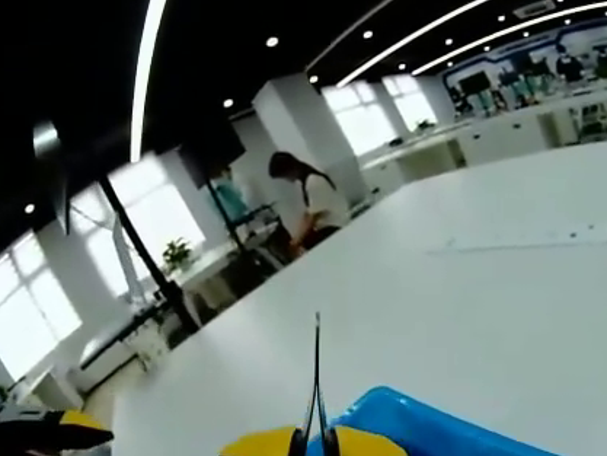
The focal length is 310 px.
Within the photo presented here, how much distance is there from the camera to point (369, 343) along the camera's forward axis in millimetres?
314

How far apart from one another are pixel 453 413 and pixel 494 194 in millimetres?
527

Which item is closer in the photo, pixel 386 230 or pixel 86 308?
pixel 386 230

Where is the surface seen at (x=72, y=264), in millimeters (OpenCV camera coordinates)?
(-3183, 346, 3329)

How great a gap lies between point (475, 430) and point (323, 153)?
13.906 feet

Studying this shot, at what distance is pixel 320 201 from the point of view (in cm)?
212.9

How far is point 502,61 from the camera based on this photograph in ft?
12.99

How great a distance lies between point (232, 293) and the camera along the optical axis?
108.16 inches

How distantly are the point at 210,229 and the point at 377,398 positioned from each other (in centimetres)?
446.4

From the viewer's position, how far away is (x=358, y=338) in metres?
0.33

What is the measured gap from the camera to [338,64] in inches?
182.25

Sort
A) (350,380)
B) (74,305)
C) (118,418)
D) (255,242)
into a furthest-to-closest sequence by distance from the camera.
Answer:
(74,305) > (255,242) > (118,418) > (350,380)

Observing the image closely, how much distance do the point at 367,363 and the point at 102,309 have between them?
4306 millimetres

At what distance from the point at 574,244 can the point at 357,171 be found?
2.24m

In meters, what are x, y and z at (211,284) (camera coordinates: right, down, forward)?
(-0.853, 0.509, 2.721)

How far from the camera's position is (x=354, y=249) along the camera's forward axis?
67.2cm

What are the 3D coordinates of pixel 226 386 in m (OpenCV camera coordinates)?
(-0.107, 0.212, 0.367)

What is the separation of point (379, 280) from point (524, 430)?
341 millimetres

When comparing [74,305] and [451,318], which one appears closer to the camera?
[451,318]

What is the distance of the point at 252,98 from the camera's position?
4541 mm

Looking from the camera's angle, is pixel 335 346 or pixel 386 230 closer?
pixel 335 346

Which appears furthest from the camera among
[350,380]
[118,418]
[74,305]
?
[74,305]

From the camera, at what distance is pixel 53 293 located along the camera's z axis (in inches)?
122.16
